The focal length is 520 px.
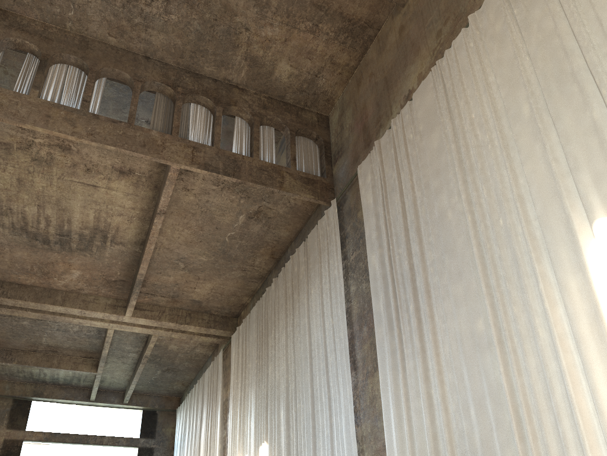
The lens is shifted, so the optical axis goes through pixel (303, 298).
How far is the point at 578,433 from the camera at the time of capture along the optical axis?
4914 mm

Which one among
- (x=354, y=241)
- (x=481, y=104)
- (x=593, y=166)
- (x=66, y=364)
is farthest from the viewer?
(x=66, y=364)

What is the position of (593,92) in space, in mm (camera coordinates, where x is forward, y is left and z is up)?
(5458, -3034, 2151)

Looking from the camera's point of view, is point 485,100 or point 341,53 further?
point 341,53

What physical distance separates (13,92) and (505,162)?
341 inches

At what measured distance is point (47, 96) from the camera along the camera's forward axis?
1017 cm

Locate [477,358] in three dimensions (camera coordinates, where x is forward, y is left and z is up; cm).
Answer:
(638, -213, -74)

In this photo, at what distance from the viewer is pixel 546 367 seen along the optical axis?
5374 millimetres

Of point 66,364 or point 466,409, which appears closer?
point 466,409

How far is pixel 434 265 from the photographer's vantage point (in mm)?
7543

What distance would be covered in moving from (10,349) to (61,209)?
9.60 meters

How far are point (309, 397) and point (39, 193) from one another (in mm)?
7625

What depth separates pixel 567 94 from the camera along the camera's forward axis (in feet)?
18.9

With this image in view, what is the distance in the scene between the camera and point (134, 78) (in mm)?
10886

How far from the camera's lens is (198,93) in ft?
37.6

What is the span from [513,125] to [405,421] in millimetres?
4168

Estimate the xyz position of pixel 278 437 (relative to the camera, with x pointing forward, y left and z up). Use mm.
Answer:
(11932, 563, -3172)

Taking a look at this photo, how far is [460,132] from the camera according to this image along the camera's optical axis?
7413 mm

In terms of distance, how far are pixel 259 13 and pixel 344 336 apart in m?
6.74

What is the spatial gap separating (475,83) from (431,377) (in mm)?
4165

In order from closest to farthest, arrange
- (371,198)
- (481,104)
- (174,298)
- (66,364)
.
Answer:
(481,104), (371,198), (174,298), (66,364)

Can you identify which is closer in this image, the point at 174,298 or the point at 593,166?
the point at 593,166

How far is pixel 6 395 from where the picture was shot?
22158mm
